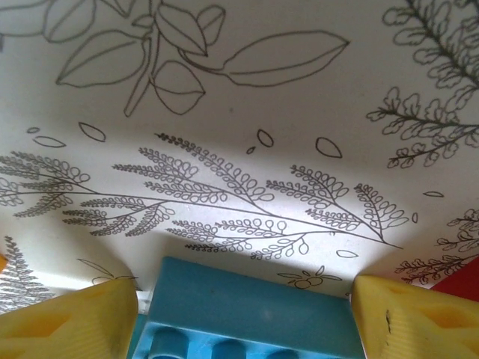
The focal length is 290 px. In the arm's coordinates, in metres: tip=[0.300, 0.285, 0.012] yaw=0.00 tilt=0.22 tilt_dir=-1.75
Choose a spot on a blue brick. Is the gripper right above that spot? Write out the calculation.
Blue brick: pixel (247, 315)
Spot straight below the gripper: (245, 290)
Offset right in the image: about 0.001 m
Offset up in the image: about 0.007 m (measured parallel to the ground, though from here the point appears below the landing spot)
Image right, in the arm's axes = (cos(yaw), sin(yaw)) = (cos(0.00), sin(0.00)) = (1.000, 0.000)
Image up, in the arm's axes = (-sin(yaw), cos(yaw)) = (0.000, 1.000)
Move = offset right * image right + offset up * image up = 0.001 * (1.000, 0.000) + 0.007 * (0.000, 1.000) = (0.001, 0.007) m
Target = tip + move = (0.300, 0.285) + (0.001, 0.007) = (0.301, 0.292) m
Length of the move = sqrt(0.001^2 + 0.007^2) = 0.007 m
Lined up (within 0.02 m)? 0.007 < 0.02, so yes
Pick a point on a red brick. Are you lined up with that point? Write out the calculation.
Red brick: pixel (464, 279)
Spot straight below the gripper: (245, 290)
Offset right in the image: about 0.064 m
Offset up in the image: about 0.010 m
Image right, in the arm's axes = (cos(yaw), sin(yaw)) = (cos(0.00), sin(0.00)) = (1.000, 0.000)
Image up, in the arm's axes = (-sin(yaw), cos(yaw)) = (0.000, 1.000)
Move = offset right * image right + offset up * image up = 0.064 * (1.000, 0.000) + 0.010 * (0.000, 1.000) = (0.064, 0.010) m
Target = tip + move = (0.300, 0.285) + (0.064, 0.010) = (0.364, 0.295) m
Length of the move = sqrt(0.064^2 + 0.010^2) = 0.065 m
Lined up (within 0.02 m)? 0.065 >= 0.02, so no
